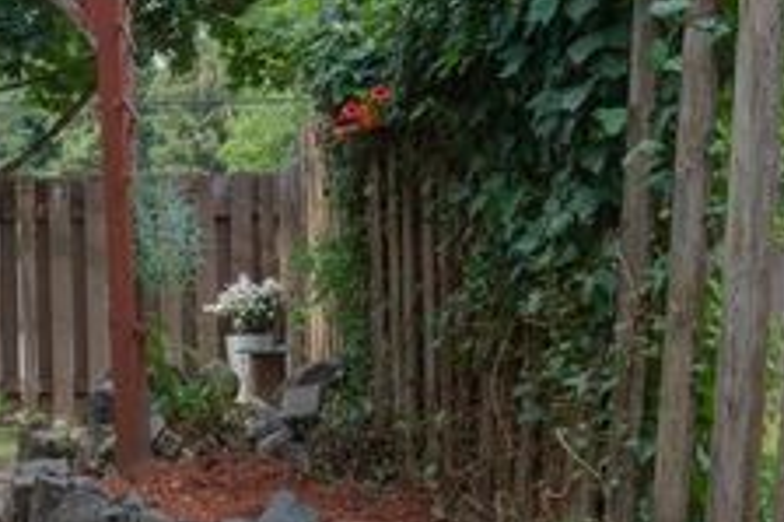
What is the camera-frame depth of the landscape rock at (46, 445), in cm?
616.4
